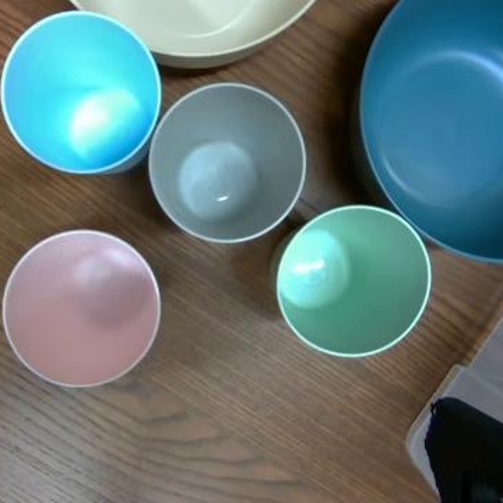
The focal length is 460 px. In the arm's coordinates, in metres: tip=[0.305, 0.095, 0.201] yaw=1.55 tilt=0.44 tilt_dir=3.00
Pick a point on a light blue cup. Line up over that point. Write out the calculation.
Light blue cup: pixel (78, 84)
Spot straight below the gripper: (192, 296)
Gap right in the image ≈ -0.072 m
Gap up in the image ≈ 0.134 m
Image right, in the arm's axes = (cos(yaw), sin(yaw)) = (cos(1.55), sin(1.55)) = (0.021, 1.000)
Image up, in the arm's axes = (-sin(yaw), cos(yaw)) = (-1.000, 0.021)
Move = gap right × image right + gap up × image up = -0.072 × (0.021, 1.000) + 0.134 × (-1.000, 0.021) = (-0.136, -0.069) m
Goal = tip + move = (0.305, 0.095) + (-0.136, -0.069) = (0.169, 0.026) m
Distance to move = √((-0.136)² + (-0.069)²) = 0.153 m
Lined up already (within 0.02 m)? 0.153 ≥ 0.02, so no
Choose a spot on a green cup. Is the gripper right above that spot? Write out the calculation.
Green cup: pixel (352, 267)
Spot straight below the gripper: (192, 296)
Gap right in the image ≈ 0.107 m
Gap up in the image ≈ 0.020 m
Image right, in the arm's axes = (cos(yaw), sin(yaw)) = (cos(1.55), sin(1.55)) = (0.021, 1.000)
Image up, in the arm's axes = (-sin(yaw), cos(yaw)) = (-1.000, 0.021)
Move = gap right × image right + gap up × image up = 0.107 × (0.021, 1.000) + 0.020 × (-1.000, 0.021) = (-0.018, 0.107) m
Goal = tip + move = (0.305, 0.095) + (-0.018, 0.107) = (0.287, 0.202) m
Distance to move = √((-0.018)² + 0.107²) = 0.109 m
Lined up (within 0.02 m)? 0.109 ≥ 0.02, so no
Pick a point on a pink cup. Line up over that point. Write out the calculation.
Pink cup: pixel (83, 302)
Spot straight below the gripper: (192, 296)
Gap right in the image ≈ -0.071 m
Gap up in the image ≈ -0.002 m
Image right, in the arm's axes = (cos(yaw), sin(yaw)) = (cos(1.55), sin(1.55)) = (0.021, 1.000)
Image up, in the arm's axes = (-sin(yaw), cos(yaw)) = (-1.000, 0.021)
Move = gap right × image right + gap up × image up = -0.071 × (0.021, 1.000) + (-0.002) × (-1.000, 0.021) = (0.001, -0.071) m
Goal = tip + move = (0.305, 0.095) + (0.001, -0.071) = (0.306, 0.024) m
Distance to move = √(0.001² + (-0.071)²) = 0.071 m
Lined up already (within 0.02 m)? 0.071 ≥ 0.02, so no
